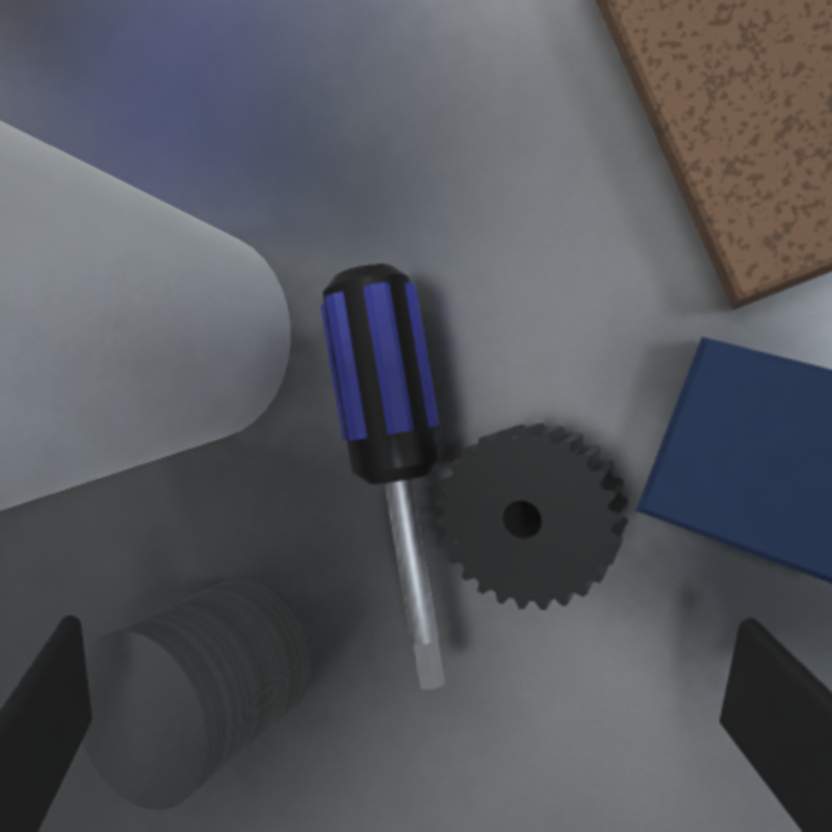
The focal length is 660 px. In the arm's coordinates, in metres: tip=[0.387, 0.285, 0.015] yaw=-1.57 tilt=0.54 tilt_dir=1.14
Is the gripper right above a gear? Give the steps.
Gear: pixel (508, 531)
Spot straight below the gripper: (481, 595)
Gap right in the image ≈ 0.010 m
Gap up in the image ≈ 0.019 m
Image right, in the arm's axes = (cos(yaw), sin(yaw)) = (cos(-1.57), sin(-1.57)) = (0.001, -1.000)
Image up, in the arm's axes = (-sin(yaw), cos(yaw)) = (1.000, 0.001)
Move = gap right × image right + gap up × image up = 0.010 × (0.001, -1.000) + 0.019 × (1.000, 0.001) = (0.019, -0.010) m
Target = tip + move = (0.387, 0.285) + (0.019, -0.010) = (0.406, 0.275) m
Distance to move = √(0.019² + (-0.010)²) = 0.021 m
Lined up (within 0.02 m)? 0.021 ≥ 0.02, so no
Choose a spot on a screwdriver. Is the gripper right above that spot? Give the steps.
Screwdriver: pixel (389, 420)
Spot straight below the gripper: (481, 595)
Gap right in the image ≈ -0.014 m
Gap up in the image ≈ 0.040 m
Image right, in the arm's axes = (cos(yaw), sin(yaw)) = (cos(-1.57), sin(-1.57)) = (0.001, -1.000)
Image up, in the arm's axes = (-sin(yaw), cos(yaw)) = (1.000, 0.001)
Move = gap right × image right + gap up × image up = -0.014 × (0.001, -1.000) + 0.040 × (1.000, 0.001) = (0.040, 0.014) m
Target = tip + move = (0.387, 0.285) + (0.040, 0.014) = (0.427, 0.299) m
Distance to move = √(0.040² + 0.014²) = 0.042 m
Lined up (within 0.02 m)? 0.042 ≥ 0.02, so no
